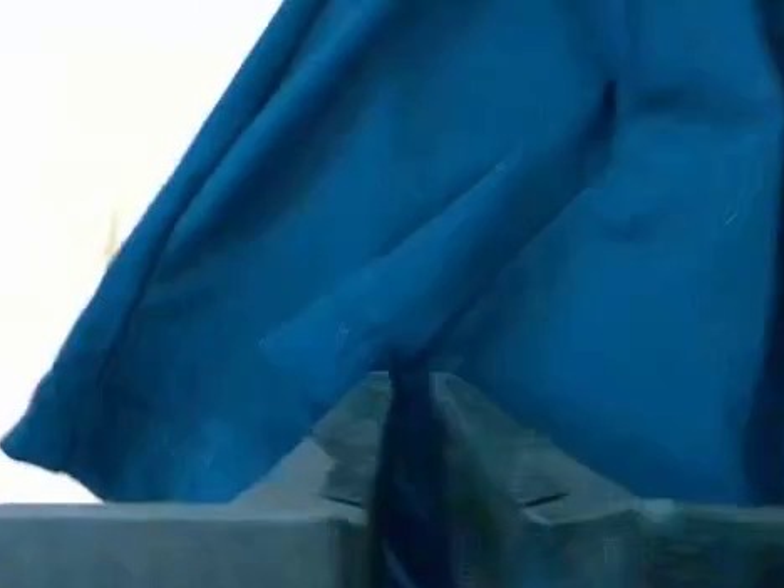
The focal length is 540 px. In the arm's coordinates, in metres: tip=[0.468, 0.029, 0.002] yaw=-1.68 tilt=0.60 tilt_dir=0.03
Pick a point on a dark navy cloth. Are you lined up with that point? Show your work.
Dark navy cloth: at (550, 195)
Going straight down, the gripper lands at: (416, 402)
Error right in the picture ≈ 0.030 m
Error up in the picture ≈ 0.045 m
Picture right, in the arm's axes = (cos(yaw), sin(yaw)) = (cos(-1.68), sin(-1.68)) = (-0.109, -0.994)
Picture up, in the arm's axes = (-sin(yaw), cos(yaw)) = (0.994, -0.109)
Move = error right × picture right + error up × picture up = 0.030 × (-0.109, -0.994) + 0.045 × (0.994, -0.109) = (0.041, -0.035) m
Target = tip + move = (0.468, 0.029) + (0.041, -0.035) = (0.509, -0.006) m
Distance to move = √(0.041² + (-0.035)²) = 0.054 m
Lined up (within 0.02 m)? 0.054 ≥ 0.02, so no
